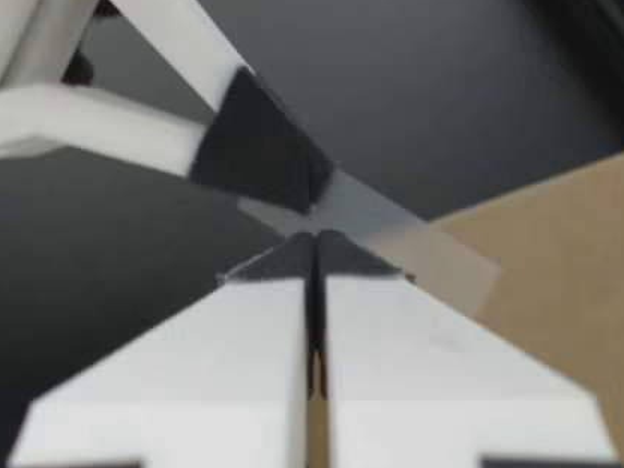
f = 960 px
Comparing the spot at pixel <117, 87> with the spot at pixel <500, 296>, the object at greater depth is the spot at pixel <117, 87>.
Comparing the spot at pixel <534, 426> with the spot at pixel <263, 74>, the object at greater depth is the spot at pixel <263, 74>.
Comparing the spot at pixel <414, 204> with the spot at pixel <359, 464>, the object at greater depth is the spot at pixel <414, 204>.
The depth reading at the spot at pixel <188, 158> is 191 mm.
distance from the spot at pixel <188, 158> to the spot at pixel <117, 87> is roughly 214 mm
